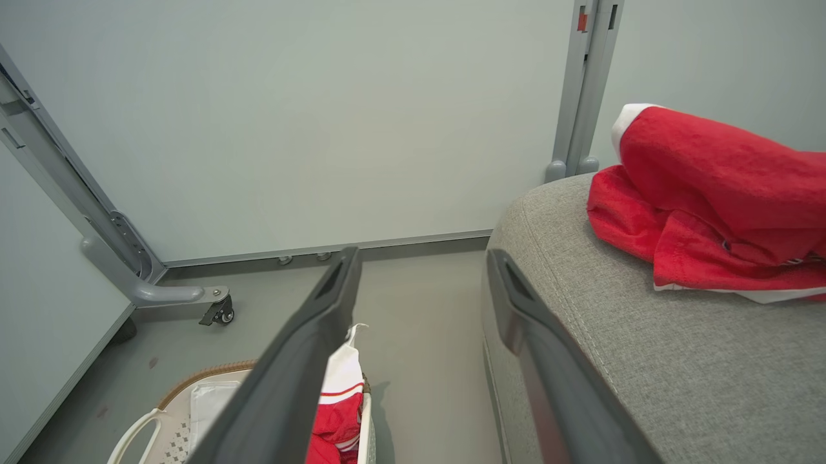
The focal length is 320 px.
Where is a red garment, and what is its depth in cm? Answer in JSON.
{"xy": [710, 203], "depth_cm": 20.1}
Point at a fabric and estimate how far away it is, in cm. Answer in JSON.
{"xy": [706, 358], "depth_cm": 18.1}
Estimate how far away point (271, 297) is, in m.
0.74
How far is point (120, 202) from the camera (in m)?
0.67
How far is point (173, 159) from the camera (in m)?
0.61
